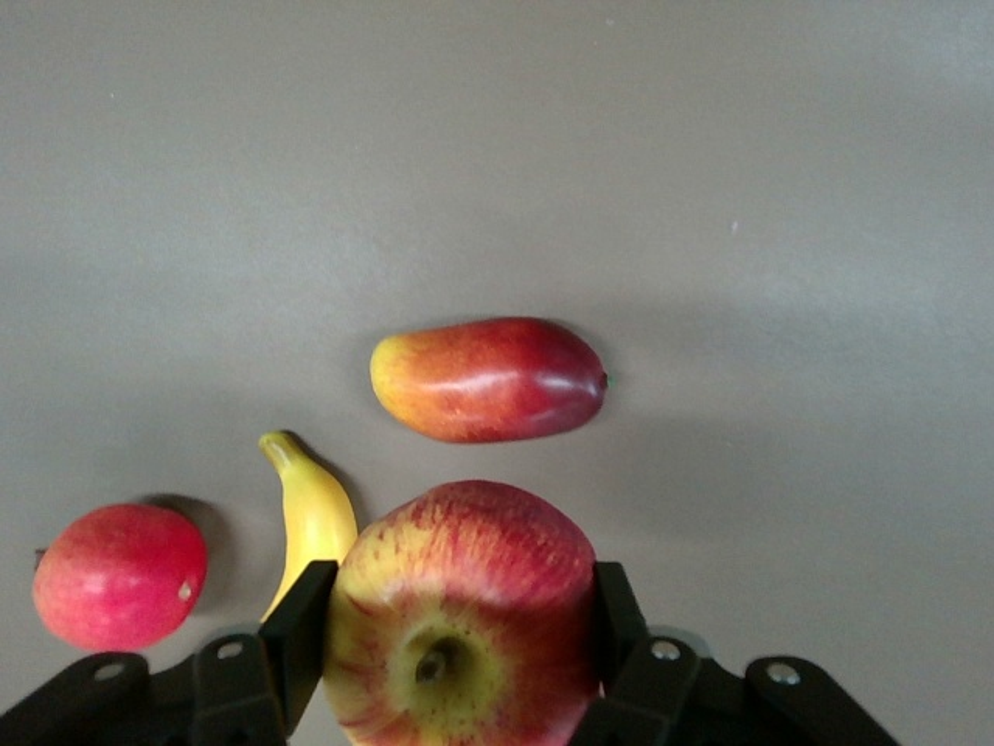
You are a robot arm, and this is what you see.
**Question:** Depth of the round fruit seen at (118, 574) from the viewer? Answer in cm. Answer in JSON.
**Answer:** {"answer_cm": 29.7}

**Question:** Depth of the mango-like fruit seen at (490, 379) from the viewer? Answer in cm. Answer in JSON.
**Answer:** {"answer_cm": 29.2}

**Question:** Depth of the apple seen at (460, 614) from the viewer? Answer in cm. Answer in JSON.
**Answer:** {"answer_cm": 13.2}

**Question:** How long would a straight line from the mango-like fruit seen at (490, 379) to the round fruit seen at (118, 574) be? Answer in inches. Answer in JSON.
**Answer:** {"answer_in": 8.2}

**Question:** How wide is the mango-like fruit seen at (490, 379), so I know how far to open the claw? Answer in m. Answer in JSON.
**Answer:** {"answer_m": 0.061}

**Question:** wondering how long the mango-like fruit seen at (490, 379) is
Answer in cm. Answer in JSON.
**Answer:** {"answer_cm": 11.8}

